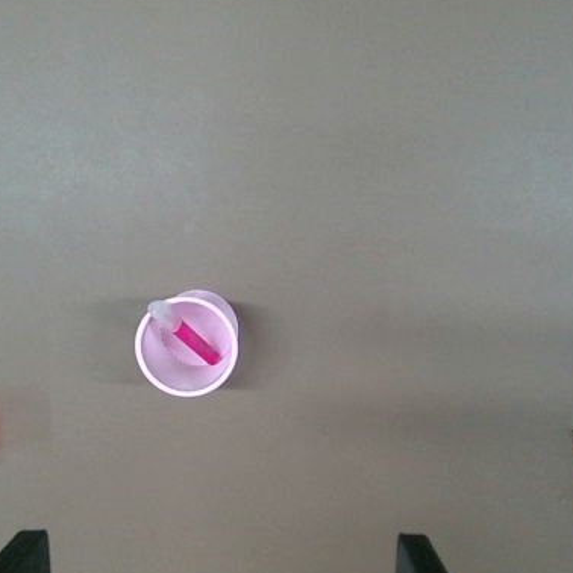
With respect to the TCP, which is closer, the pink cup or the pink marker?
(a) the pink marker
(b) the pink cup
a
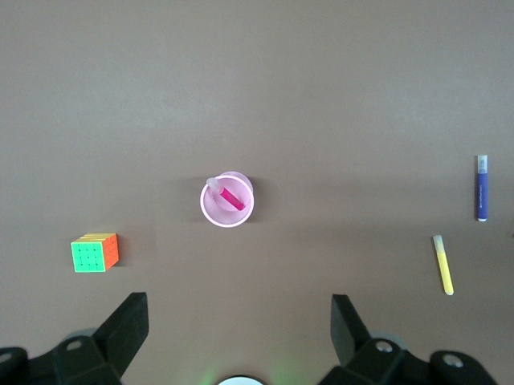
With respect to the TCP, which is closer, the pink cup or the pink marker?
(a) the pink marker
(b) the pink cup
a
